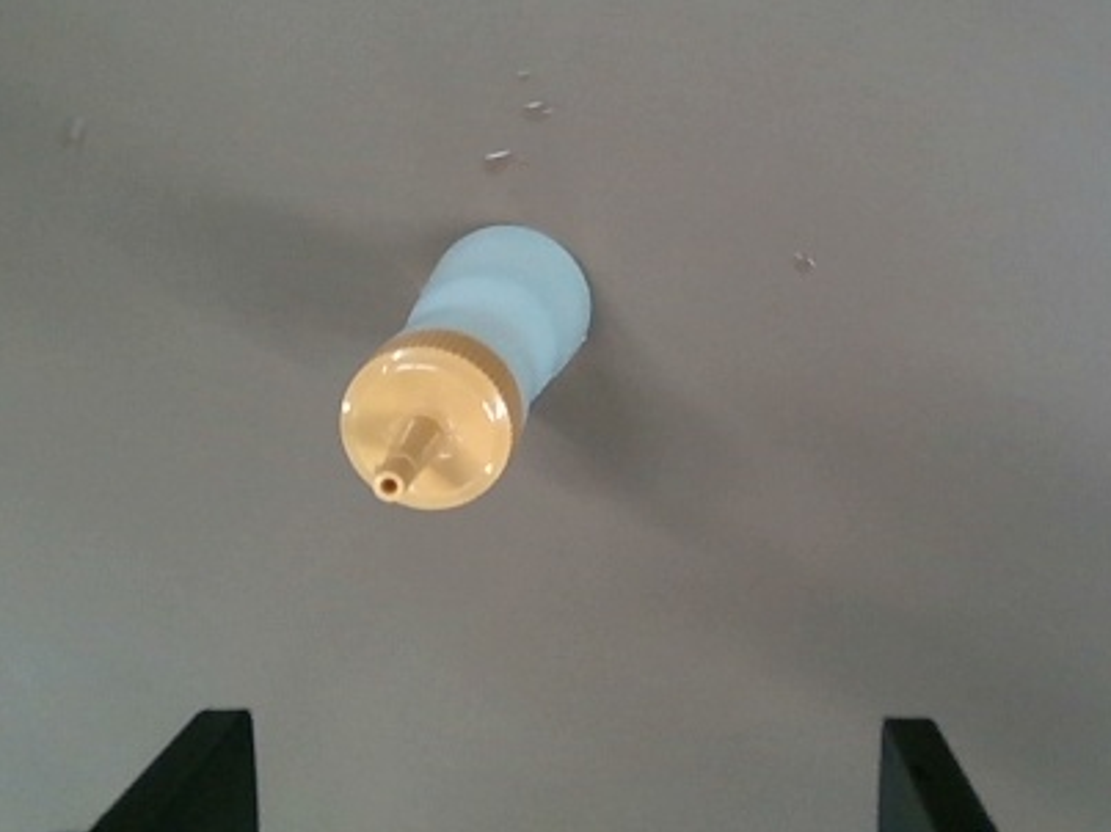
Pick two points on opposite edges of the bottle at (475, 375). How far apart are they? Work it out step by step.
Real size ≈ 4.6 cm
Edge pixels: (404, 328), (528, 410)
Size in pixels = √((528 − 404)² + (410 − 328)²) = 149 px
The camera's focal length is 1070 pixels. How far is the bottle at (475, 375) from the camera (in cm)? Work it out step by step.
Distance = focal length × real size / size in pixels = 1070 × 4.6 / 149 = 33.0 cm
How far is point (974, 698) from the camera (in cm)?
51.0
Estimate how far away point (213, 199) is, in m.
0.473
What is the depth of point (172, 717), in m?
0.551
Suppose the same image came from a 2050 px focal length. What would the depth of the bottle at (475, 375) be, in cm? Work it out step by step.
Distance = focal length × real size / size in pixels = 2050 × 4.6 / 149 = 63.3 cm
